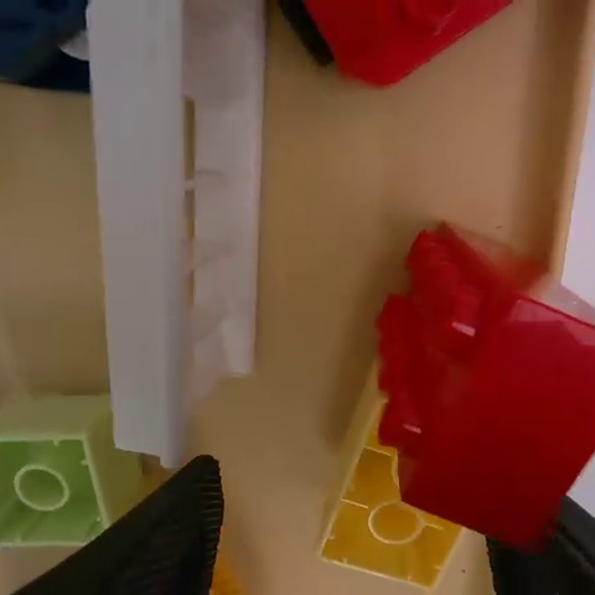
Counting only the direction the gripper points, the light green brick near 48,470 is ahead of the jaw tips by 1.6 centimeters.
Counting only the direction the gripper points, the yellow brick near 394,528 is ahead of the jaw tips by 1.2 centimeters.
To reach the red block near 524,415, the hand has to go right.
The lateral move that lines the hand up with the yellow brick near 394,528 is 1.1 centimeters to the right.
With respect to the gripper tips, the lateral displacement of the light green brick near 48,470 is 7.3 centimeters to the left.
